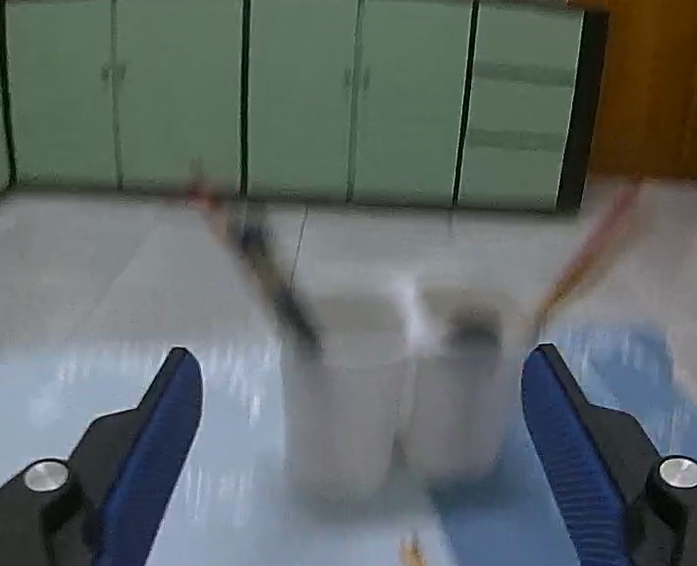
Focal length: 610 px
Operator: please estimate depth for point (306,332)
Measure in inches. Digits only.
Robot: 11.7
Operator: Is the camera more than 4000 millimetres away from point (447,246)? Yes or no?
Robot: No.
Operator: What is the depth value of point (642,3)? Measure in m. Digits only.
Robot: 2.187
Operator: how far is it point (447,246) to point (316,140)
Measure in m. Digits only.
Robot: 0.561
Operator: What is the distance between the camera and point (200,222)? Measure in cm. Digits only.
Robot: 196.5
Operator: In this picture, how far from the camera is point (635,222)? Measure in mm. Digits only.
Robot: 2134
